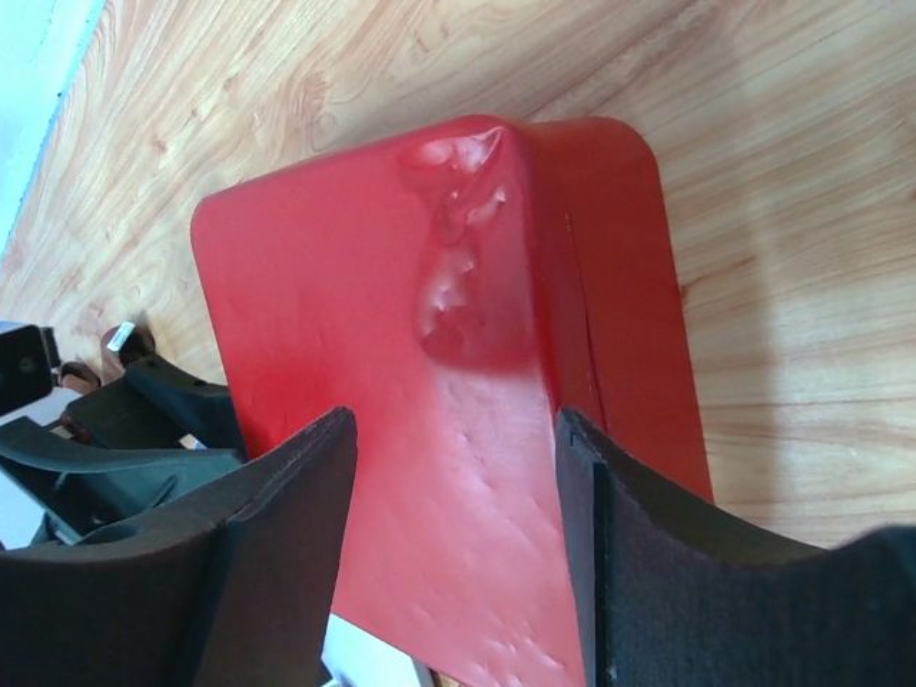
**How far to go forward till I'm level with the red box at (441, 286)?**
It's 3.6 centimetres.

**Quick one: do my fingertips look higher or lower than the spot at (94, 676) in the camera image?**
In the camera image, the fingertips appear higher than the spot at (94, 676).

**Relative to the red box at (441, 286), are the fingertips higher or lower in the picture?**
In the picture, the fingertips appear lower than the red box at (441, 286).

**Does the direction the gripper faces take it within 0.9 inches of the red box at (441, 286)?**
yes

